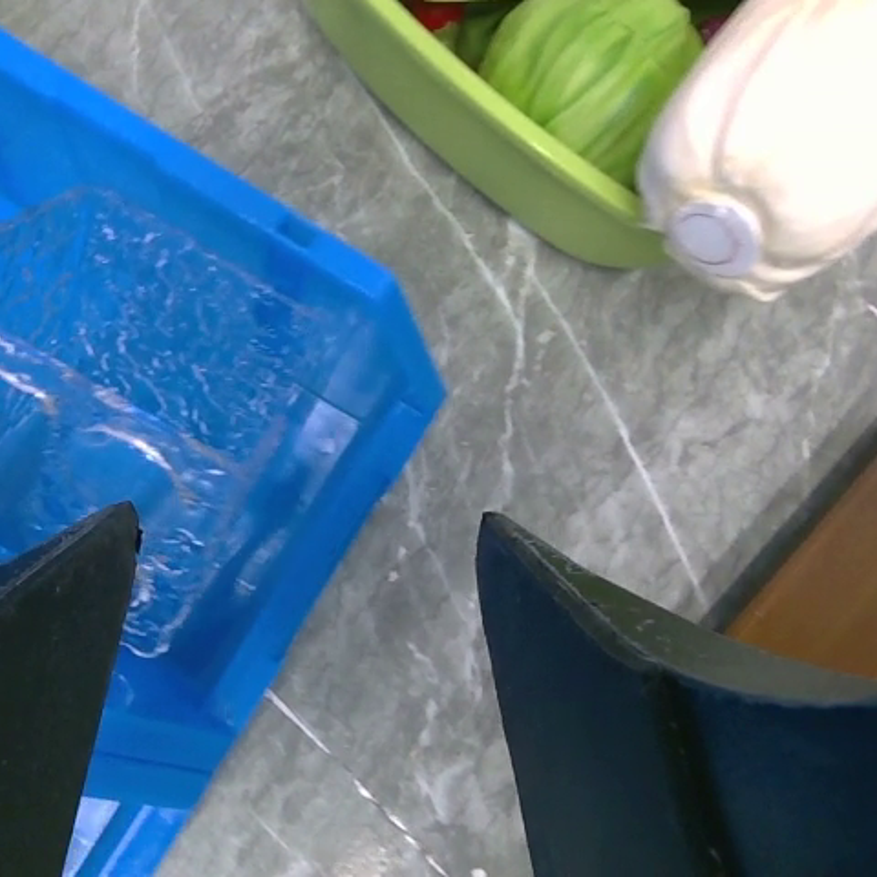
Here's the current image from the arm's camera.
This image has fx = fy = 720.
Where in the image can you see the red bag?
I can't tell, because I don't see any red bag.
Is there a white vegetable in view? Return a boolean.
true
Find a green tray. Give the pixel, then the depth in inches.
column 483, row 137, 11.4 in
